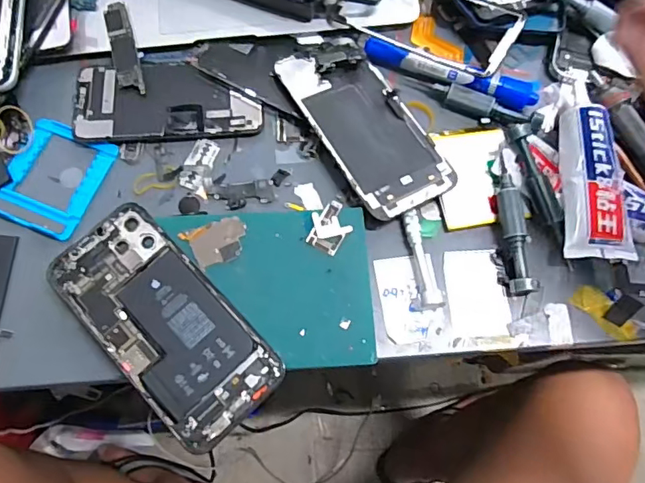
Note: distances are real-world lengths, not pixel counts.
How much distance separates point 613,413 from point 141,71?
0.555 meters

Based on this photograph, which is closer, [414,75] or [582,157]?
[582,157]

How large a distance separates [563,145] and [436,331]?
0.166 metres

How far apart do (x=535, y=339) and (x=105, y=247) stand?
0.297 meters

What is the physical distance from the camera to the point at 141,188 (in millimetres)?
366

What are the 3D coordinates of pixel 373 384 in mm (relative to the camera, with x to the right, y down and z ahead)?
(104, 295, 1047)

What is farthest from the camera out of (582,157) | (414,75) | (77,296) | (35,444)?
(35,444)

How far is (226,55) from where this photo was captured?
15.90 inches

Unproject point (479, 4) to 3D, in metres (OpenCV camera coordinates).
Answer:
(0.122, -0.185, 0.402)

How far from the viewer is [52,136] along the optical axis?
1.228 feet

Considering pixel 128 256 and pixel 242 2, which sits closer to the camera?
pixel 128 256

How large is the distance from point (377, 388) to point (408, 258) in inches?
29.22

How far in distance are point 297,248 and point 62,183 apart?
0.606 ft

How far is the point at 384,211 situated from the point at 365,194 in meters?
0.018

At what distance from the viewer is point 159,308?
1.042 ft

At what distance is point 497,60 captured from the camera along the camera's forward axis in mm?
375

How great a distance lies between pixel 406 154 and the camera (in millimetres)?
374

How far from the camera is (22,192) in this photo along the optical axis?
1.188ft

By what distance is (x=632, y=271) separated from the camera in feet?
1.209

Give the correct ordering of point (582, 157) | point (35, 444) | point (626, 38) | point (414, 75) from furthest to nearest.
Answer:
point (35, 444)
point (414, 75)
point (582, 157)
point (626, 38)

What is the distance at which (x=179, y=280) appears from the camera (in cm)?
32.5

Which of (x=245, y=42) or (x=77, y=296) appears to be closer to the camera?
(x=77, y=296)

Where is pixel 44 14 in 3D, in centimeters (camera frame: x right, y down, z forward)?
(-22.2, -18.1, 38.7)
